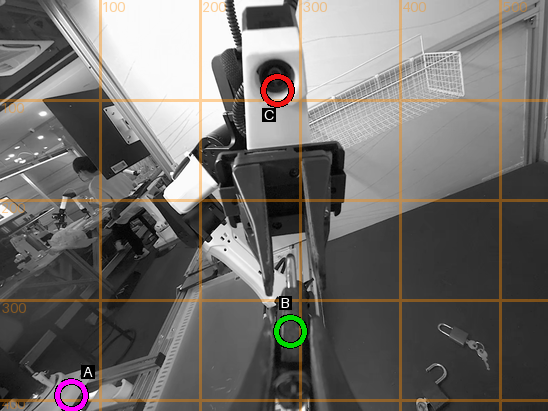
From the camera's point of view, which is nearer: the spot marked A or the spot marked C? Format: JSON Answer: {"result": "spot marked C"}
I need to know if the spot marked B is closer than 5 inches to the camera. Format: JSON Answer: {"result": true}
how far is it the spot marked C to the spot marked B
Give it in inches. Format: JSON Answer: {"result_in": 4.7}
